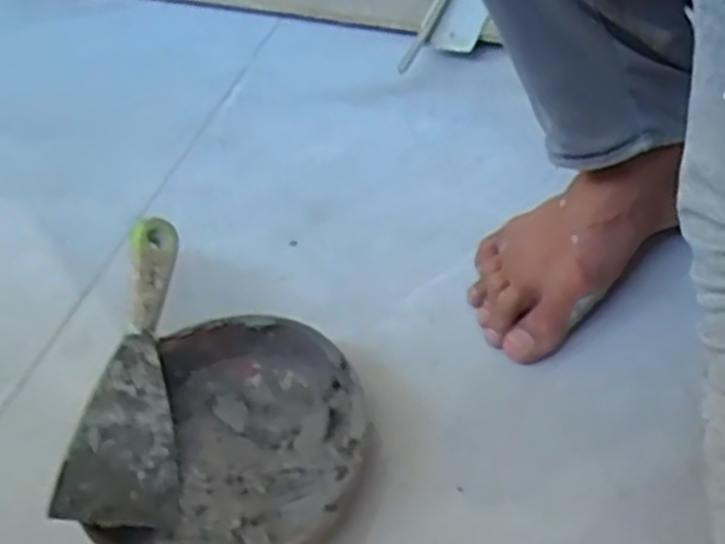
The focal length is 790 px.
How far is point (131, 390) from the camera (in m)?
0.494
